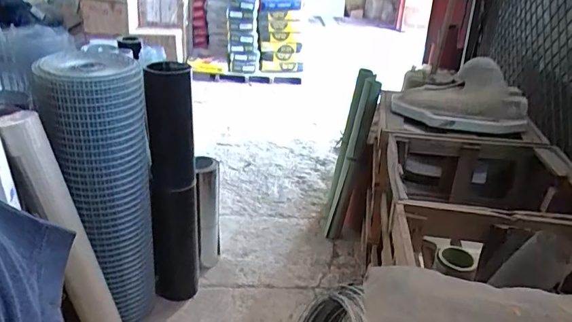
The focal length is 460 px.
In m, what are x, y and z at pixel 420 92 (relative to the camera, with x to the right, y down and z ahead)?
(0.547, -0.278, 1.870)

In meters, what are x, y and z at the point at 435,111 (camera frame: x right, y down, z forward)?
(0.574, -0.189, 1.757)

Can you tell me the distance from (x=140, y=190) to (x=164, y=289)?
564mm

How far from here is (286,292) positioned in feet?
6.980

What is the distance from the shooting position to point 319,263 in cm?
227.1

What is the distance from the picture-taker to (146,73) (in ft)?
5.295

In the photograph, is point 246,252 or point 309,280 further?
point 246,252

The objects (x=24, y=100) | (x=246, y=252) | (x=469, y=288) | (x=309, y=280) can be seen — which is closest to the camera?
(x=469, y=288)

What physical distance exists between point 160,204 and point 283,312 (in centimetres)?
70.6

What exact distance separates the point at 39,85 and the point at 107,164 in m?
0.315

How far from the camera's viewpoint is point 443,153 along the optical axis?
1.751m

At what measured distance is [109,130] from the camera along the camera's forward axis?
4.849 feet

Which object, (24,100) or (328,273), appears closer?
(24,100)

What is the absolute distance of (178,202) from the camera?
6.088 ft

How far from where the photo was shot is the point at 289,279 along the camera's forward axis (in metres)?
2.224

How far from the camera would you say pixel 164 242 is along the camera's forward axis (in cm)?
193.3

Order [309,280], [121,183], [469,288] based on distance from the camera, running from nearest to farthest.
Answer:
1. [469,288]
2. [121,183]
3. [309,280]

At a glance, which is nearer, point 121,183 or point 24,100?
point 121,183

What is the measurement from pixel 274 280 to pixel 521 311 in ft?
5.673

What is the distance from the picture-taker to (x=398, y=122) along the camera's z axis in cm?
203.1

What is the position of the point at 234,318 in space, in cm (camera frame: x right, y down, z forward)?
(-22.7, 69.1, 200.8)

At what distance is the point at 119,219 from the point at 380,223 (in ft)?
3.368

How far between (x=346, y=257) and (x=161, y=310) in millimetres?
953
